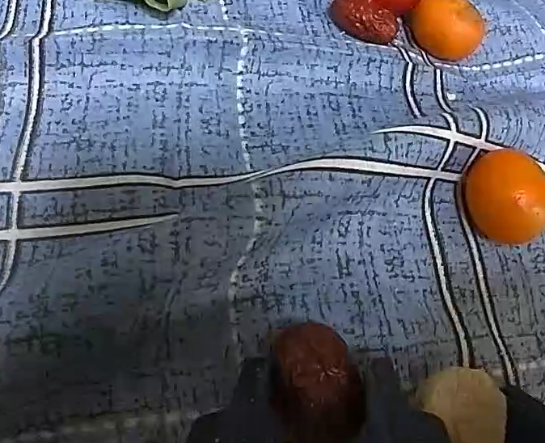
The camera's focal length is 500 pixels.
For the red date at (318, 385) versus point (90, 144), the deeper object is point (90, 144).
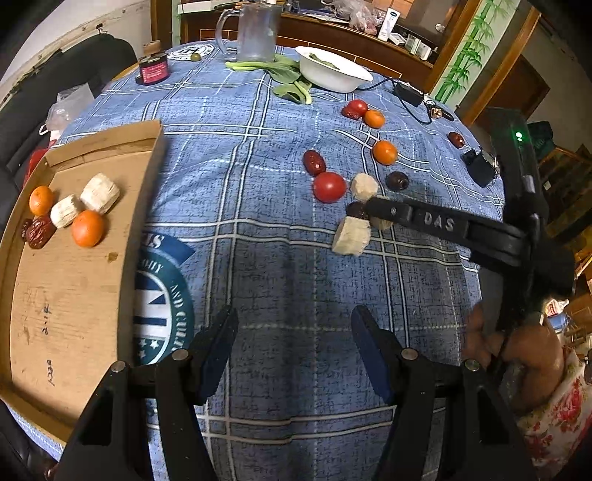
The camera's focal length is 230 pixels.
For the white bowl at (333, 72) versus the round table at (281, 259), the deeper object is the white bowl.
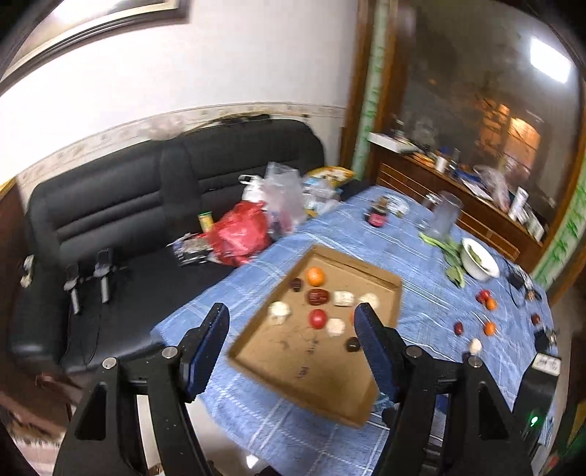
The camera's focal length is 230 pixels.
For the red tomato at (316, 318) versus point (371, 257), the deeper object is point (371, 257).
